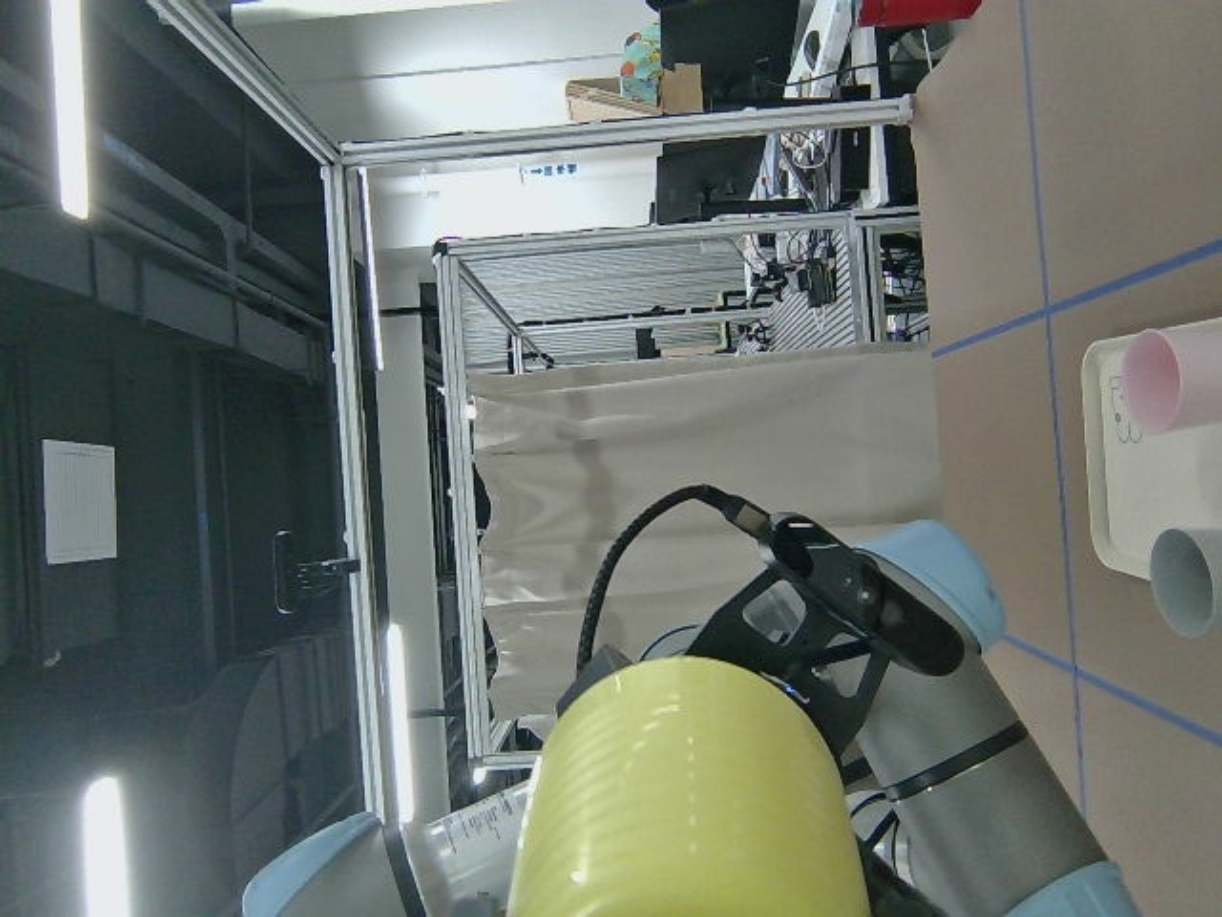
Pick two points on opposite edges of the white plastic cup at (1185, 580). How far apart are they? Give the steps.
Real size: about 7.5 cm
Endpoints: (1185, 530), (1185, 635)
Size in the image = 635 - 530 = 105 px
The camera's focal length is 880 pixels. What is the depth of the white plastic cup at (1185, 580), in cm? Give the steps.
Depth = focal length * real size / size in the image = 880 * 7.5 / 105 = 62.9 cm
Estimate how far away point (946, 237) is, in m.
1.279
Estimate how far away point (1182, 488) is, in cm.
74.8
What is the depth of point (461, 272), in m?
2.184
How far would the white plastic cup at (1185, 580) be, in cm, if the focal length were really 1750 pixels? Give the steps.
Depth = focal length * real size / size in the image = 1750 * 7.5 / 105 = 125.0 cm
